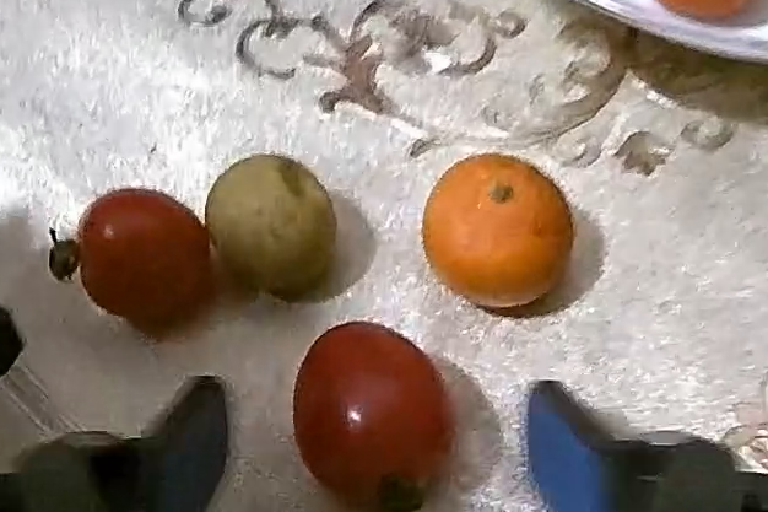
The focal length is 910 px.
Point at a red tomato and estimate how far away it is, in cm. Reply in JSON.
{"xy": [371, 413], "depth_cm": 13.2}
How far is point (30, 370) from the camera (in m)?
0.190
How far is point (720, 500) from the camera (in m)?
0.081
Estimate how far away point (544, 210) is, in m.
0.175
